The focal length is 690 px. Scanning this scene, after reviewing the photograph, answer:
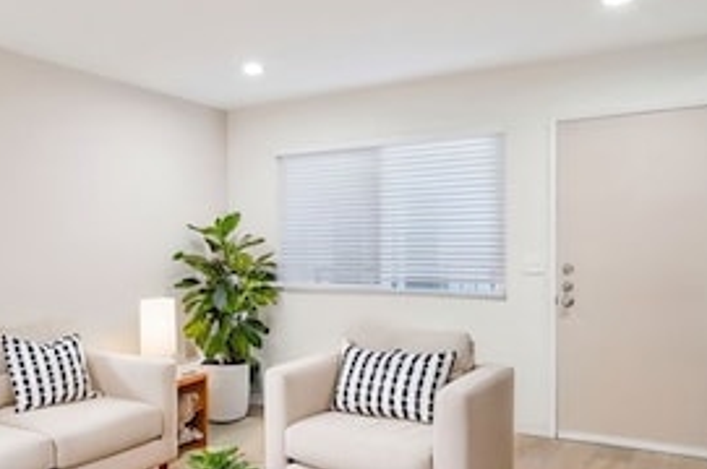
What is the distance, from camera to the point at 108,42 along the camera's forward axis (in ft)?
11.9

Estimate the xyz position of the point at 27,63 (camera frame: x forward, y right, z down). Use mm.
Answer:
(3815, -1954, -1017)

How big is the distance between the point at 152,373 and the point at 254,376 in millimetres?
1925

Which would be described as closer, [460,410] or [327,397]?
[460,410]

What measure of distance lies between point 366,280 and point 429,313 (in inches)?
21.2

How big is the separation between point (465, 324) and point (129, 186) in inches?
97.8

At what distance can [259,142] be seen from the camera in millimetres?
5494

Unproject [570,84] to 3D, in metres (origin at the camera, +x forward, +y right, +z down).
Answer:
(4.52, 1.28, -0.93)

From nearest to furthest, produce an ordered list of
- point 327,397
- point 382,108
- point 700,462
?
point 327,397 < point 700,462 < point 382,108

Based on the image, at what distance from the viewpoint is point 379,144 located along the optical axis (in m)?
5.08

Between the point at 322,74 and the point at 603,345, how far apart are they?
243 cm

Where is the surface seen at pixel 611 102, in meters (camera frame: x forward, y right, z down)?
(4.41, 1.48, -0.79)

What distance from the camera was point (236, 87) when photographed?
4805 millimetres

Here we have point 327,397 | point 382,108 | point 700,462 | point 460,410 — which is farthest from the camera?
point 382,108

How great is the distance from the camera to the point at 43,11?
3113 mm

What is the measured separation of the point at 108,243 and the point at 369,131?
6.69 feet

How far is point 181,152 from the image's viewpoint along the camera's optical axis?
5.09m

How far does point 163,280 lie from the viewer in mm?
4893

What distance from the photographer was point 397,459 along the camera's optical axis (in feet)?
9.18

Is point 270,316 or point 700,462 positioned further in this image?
point 270,316

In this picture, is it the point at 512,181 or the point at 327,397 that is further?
the point at 512,181

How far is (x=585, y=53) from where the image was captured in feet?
14.5

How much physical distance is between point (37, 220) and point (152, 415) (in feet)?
4.67
